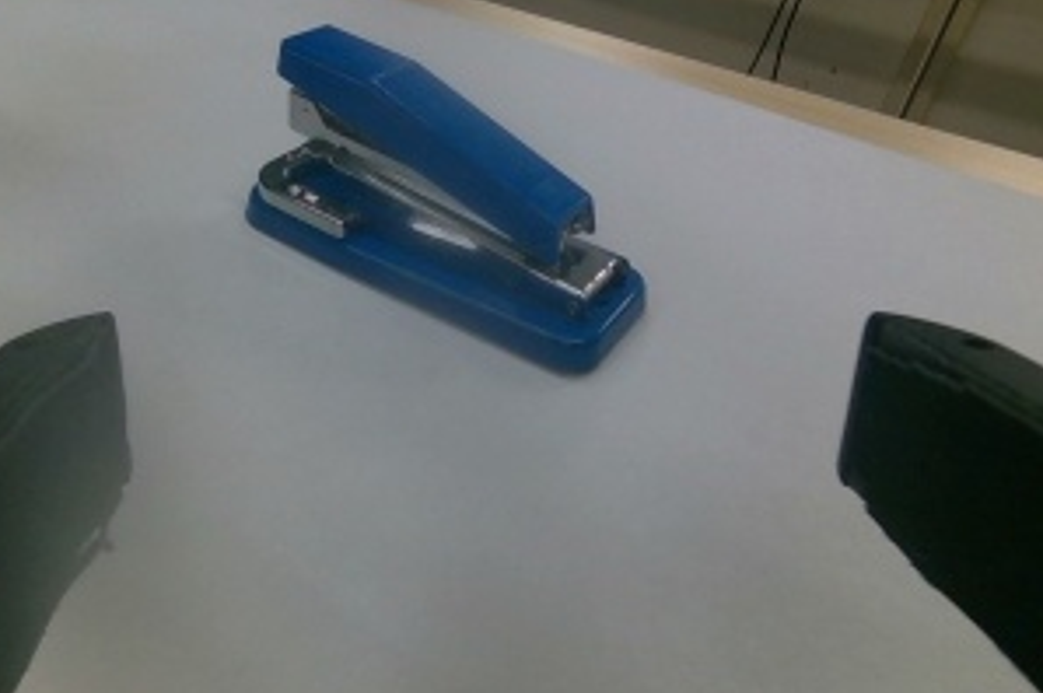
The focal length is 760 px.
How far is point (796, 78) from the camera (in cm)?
133.5
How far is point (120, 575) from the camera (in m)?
0.158
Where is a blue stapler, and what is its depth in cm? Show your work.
Position in the image: (414, 194)
Endpoints: (290, 122), (641, 298)
Size in pixels = √((641 − 290)² + (298 − 122)²) = 393 px
True size ≈ 12.9 cm
Distance = focal length × true size / size in pixels = 760 × 12.9 / 393 = 24.9 cm
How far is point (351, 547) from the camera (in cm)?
16.6
